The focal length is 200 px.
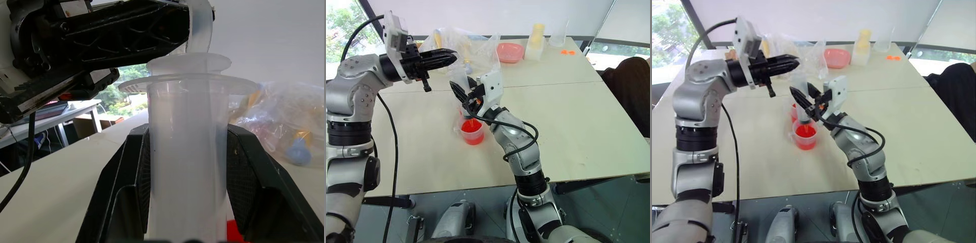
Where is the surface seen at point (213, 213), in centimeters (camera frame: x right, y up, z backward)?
(2.3, -3.9, -8.3)

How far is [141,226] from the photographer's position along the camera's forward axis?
0.226 feet

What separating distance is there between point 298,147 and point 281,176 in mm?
346

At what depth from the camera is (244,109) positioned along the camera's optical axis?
436 mm

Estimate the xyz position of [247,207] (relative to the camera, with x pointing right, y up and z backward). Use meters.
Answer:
(0.029, -0.028, -0.064)

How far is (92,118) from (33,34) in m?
0.895

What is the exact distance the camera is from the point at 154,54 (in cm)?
9.5

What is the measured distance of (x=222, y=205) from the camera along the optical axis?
84mm

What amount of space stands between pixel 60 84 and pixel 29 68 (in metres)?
0.023

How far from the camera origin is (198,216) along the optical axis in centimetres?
8.4

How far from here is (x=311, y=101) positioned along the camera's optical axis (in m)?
0.421

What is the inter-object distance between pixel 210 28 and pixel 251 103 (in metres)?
0.401

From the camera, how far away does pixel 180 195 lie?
84 mm

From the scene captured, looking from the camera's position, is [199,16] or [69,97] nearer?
[199,16]

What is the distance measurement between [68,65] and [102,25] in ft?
0.109

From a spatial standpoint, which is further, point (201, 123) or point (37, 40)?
point (37, 40)

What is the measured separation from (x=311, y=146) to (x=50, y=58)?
1.300ft

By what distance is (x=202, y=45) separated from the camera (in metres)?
0.081

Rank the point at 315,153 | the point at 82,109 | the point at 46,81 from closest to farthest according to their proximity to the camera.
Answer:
the point at 46,81 < the point at 315,153 < the point at 82,109

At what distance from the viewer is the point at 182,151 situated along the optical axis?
0.081 m

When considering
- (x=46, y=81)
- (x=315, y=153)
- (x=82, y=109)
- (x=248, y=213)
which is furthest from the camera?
(x=82, y=109)

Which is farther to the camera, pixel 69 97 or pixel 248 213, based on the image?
pixel 69 97

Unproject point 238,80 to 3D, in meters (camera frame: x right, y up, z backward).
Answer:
(0.032, 0.016, -0.079)
